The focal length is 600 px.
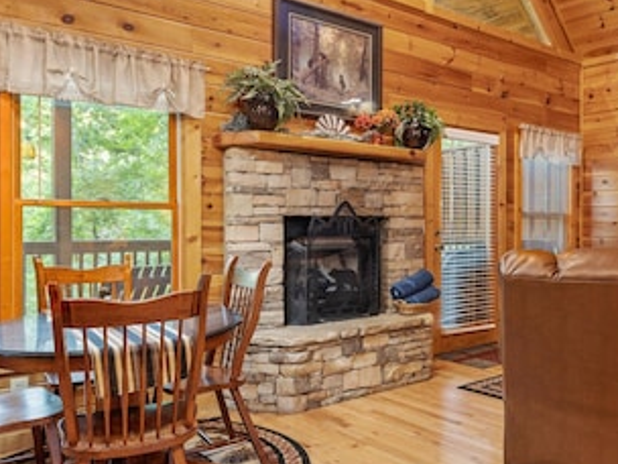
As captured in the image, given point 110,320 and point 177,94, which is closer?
point 110,320

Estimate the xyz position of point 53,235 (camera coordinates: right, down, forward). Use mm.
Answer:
(-1401, 17, 3615)

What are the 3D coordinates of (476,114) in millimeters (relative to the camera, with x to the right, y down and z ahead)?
(1577, -1089, 5468)

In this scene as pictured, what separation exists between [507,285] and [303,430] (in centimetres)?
161

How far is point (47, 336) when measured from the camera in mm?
2448

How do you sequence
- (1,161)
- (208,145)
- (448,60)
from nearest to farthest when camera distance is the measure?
(1,161) → (208,145) → (448,60)

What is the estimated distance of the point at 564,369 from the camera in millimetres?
2346

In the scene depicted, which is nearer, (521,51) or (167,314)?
(167,314)

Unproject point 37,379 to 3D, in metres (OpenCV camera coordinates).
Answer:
(-1.44, 0.80, 3.51)

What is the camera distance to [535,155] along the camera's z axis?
5872mm

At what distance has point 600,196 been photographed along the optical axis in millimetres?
6294

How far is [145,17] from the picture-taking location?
3834 millimetres

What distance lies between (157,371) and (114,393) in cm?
24

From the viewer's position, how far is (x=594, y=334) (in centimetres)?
225

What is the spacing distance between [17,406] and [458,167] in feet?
13.4

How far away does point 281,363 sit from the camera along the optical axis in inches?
150

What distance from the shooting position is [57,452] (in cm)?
238

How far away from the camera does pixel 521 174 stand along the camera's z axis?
19.1 feet

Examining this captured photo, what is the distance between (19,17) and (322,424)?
2780 mm

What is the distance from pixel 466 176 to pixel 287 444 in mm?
3237

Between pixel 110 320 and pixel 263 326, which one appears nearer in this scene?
pixel 110 320

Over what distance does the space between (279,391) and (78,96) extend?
207 cm

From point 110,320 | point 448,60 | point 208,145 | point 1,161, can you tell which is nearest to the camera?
point 110,320
